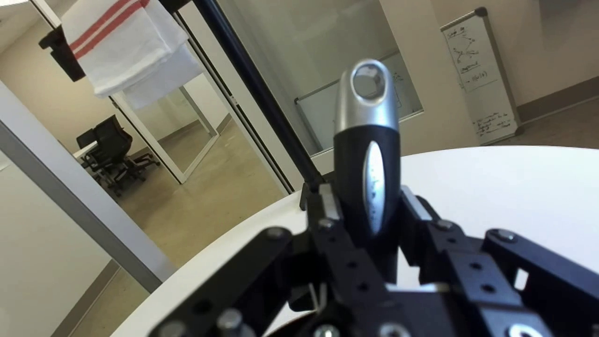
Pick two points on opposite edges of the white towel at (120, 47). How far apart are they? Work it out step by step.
Real span ≈ 16.7 cm
Edges: (71, 49), (183, 45)
Span in the image = √((183 - 71)² + (49 - 45)²) = 112 px
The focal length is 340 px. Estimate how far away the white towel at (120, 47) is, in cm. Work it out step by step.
Depth = focal length × real span / span in the image = 340 × 16.7 / 112 = 50.7 cm
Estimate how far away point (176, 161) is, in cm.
410.7
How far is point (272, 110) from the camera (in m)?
0.55
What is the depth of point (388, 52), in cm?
159.1
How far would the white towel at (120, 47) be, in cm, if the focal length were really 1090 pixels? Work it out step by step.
Depth = focal length × real span / span in the image = 1090 × 16.7 / 112 = 162.5 cm
